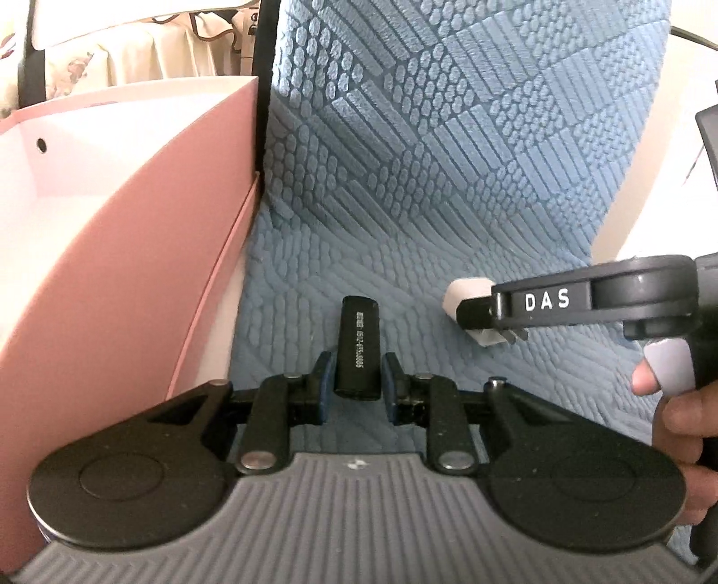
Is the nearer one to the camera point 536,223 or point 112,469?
point 112,469

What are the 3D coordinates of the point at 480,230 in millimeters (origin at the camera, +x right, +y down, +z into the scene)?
(117, -56, 306)

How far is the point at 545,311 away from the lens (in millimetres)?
133

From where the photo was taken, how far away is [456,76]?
8.70 inches

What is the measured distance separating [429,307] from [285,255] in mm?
119

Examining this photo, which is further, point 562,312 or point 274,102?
point 274,102

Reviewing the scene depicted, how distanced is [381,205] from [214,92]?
171 mm

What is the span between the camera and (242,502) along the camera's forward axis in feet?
0.157

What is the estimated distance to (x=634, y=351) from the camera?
0.801 ft

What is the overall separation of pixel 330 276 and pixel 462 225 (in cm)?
13.7

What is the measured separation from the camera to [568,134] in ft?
0.818

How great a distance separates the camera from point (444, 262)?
28.6 centimetres

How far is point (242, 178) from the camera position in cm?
22.8

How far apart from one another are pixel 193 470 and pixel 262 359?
147mm

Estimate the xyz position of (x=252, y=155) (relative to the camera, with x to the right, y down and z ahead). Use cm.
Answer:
(-8.5, -10.6, 24.5)

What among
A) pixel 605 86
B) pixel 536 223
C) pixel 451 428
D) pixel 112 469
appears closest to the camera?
pixel 112 469

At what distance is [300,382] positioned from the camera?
0.337 ft

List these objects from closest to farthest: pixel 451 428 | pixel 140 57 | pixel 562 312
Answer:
pixel 451 428, pixel 562 312, pixel 140 57

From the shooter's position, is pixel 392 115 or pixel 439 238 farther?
pixel 439 238

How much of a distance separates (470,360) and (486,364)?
0.042 ft

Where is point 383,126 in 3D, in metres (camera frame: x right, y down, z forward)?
(0.020, -0.130, 0.249)

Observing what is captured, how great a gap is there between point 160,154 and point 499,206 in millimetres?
284

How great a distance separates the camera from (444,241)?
305mm
